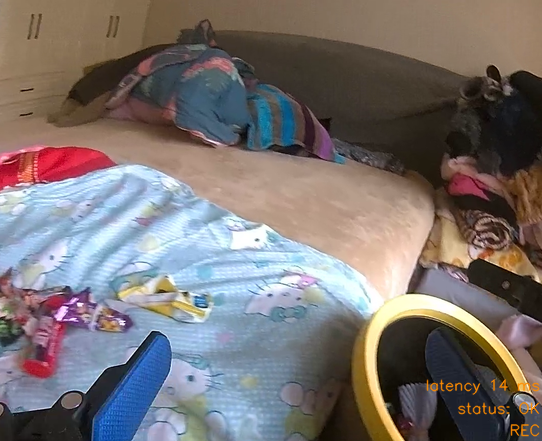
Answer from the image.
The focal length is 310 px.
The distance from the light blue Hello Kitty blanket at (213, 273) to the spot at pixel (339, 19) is one hundred ninety-three centimetres.
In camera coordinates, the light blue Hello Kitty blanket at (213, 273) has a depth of forty centimetres.
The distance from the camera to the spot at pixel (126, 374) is eight centimetres.
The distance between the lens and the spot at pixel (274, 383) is twenty-seven centimetres.
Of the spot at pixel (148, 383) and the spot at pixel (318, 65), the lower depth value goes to the spot at pixel (148, 383).
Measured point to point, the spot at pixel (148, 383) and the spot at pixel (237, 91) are one hundred eighteen centimetres apart.
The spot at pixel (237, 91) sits one hundred thirteen centimetres from the camera.
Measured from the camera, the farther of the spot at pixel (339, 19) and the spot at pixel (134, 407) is the spot at pixel (339, 19).
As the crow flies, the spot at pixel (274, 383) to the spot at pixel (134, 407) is twenty-two centimetres.
